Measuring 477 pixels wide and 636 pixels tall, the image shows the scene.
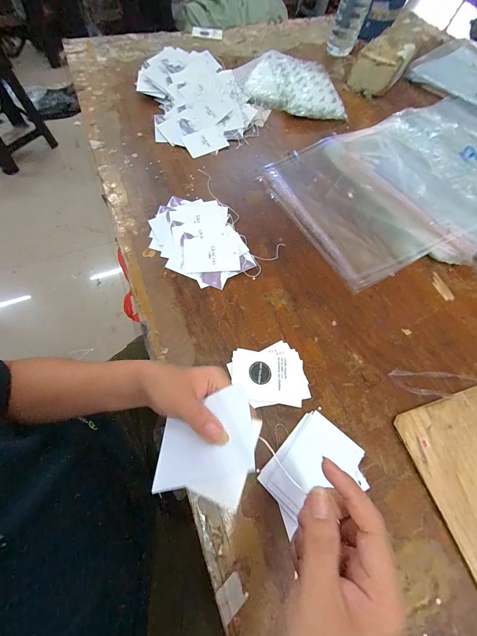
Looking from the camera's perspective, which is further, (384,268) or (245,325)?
(384,268)

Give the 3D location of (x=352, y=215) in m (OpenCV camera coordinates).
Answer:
(0.220, -0.208, 0.558)

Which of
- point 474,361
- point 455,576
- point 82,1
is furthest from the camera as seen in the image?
point 82,1

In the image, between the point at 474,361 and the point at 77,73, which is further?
the point at 77,73

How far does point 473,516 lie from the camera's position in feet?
1.229

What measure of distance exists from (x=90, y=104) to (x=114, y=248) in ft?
2.441

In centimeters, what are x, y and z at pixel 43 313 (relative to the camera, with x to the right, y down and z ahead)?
(-88.9, -2.8, 118.3)

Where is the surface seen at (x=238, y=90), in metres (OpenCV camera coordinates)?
(-0.003, -0.542, 0.612)

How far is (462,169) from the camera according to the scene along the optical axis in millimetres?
515

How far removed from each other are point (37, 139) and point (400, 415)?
6.331ft

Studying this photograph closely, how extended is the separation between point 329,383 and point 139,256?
348 mm

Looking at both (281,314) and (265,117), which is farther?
(265,117)

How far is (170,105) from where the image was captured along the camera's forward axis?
1.911ft

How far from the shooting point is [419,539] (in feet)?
1.177

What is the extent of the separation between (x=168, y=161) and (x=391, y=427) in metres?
0.594

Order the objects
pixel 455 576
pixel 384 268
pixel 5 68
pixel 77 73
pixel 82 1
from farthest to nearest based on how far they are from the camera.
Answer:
pixel 82 1 → pixel 5 68 → pixel 77 73 → pixel 384 268 → pixel 455 576

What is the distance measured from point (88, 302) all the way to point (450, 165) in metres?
1.270

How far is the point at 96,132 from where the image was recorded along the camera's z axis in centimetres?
53.7

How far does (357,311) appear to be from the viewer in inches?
18.19

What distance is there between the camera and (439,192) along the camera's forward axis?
56.1 centimetres

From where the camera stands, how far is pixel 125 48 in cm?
69.5

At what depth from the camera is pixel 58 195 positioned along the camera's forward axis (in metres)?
1.352

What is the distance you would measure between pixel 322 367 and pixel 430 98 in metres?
0.813
